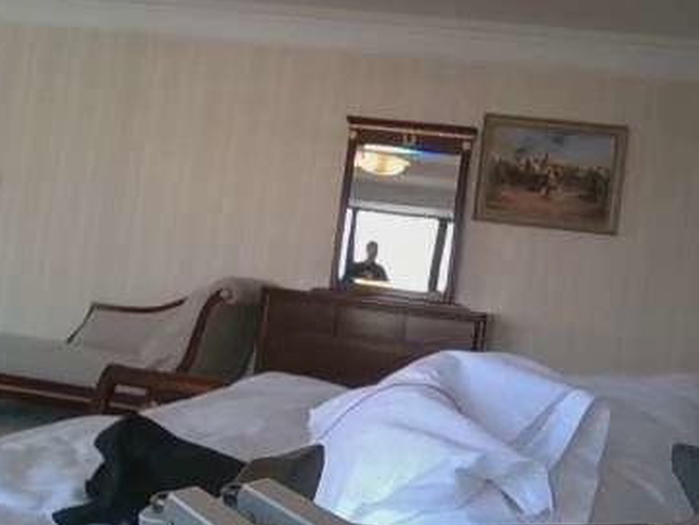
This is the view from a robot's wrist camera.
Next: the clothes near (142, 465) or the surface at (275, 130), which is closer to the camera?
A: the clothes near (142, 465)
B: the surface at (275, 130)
A
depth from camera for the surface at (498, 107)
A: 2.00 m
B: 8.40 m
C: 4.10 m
C
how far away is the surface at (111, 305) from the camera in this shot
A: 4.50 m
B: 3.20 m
A
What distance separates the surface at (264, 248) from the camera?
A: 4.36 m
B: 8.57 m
A
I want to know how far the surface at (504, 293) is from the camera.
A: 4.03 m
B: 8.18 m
A
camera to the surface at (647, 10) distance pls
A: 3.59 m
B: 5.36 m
A
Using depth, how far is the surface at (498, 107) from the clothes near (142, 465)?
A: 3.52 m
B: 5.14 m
A
